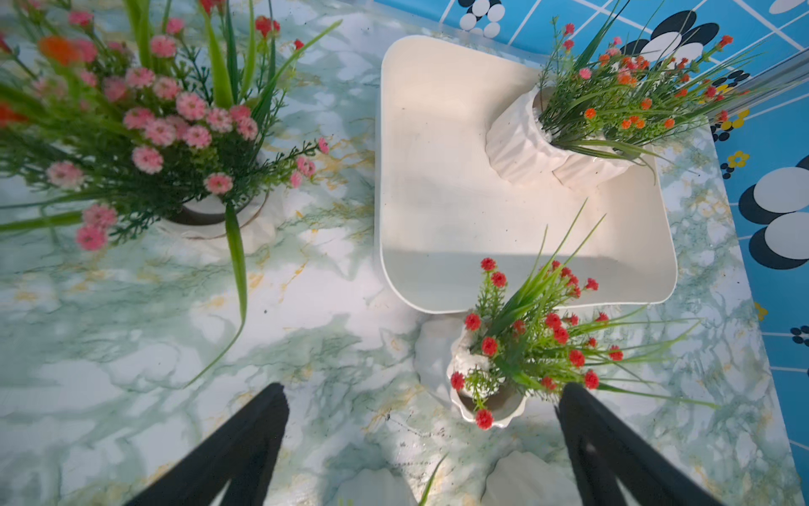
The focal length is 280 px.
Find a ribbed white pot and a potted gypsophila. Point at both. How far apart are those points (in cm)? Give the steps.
Ribbed white pot: at (521, 152), depth ≈ 32.4 cm
Potted gypsophila: at (139, 134), depth ≈ 12.3 cm
Difference across the image ≈ 24.5 cm
Depth difference = 32.4 - 12.3 = 20.1 cm
Total distance = √(difference across the image² + depth difference²) = √(24.5² + 20.1²) = 31.7 cm
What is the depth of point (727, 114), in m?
0.608
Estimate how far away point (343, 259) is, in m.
0.290
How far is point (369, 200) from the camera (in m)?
0.312
